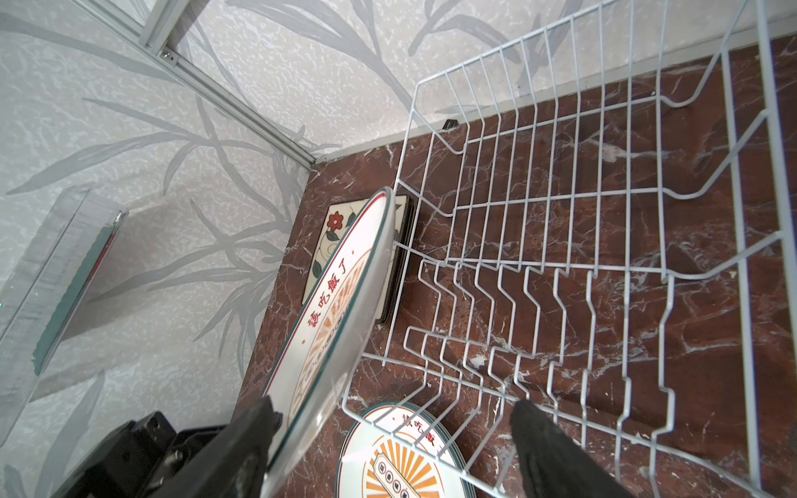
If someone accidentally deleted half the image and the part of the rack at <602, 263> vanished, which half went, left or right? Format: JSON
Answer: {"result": "right"}
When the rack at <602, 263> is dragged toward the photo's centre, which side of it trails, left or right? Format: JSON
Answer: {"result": "right"}
